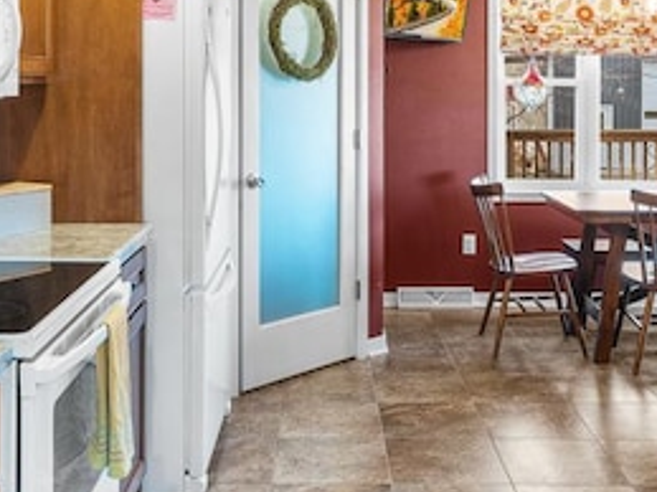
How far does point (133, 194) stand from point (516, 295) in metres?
3.49

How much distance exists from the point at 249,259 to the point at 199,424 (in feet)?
4.02

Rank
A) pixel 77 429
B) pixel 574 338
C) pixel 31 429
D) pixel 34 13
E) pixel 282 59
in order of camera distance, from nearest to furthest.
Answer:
1. pixel 31 429
2. pixel 77 429
3. pixel 34 13
4. pixel 282 59
5. pixel 574 338

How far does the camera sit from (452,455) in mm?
3659

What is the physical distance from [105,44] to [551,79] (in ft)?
12.1

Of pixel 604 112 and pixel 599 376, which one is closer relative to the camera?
pixel 599 376

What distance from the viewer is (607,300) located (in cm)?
484

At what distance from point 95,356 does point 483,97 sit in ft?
13.7

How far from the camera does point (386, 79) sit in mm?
5881

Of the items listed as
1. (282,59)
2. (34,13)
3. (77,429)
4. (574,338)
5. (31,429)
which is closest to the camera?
(31,429)

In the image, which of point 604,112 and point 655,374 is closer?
point 655,374

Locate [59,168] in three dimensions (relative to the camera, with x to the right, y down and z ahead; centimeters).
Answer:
(-87, -25, 319)

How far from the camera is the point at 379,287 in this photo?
5090 mm

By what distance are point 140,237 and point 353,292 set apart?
2.13 m

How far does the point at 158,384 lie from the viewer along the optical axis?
3.21 metres

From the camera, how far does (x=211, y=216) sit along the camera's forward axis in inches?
133

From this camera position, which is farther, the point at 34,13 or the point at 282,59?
the point at 282,59

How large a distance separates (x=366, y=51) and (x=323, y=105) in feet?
1.28

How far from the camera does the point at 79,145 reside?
318 centimetres

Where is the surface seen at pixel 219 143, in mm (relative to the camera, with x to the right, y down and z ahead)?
(-384, -364, 3482)

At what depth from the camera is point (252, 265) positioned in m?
4.39

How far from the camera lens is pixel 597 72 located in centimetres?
610

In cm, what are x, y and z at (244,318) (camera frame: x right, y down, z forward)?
(-37, 31, 440)
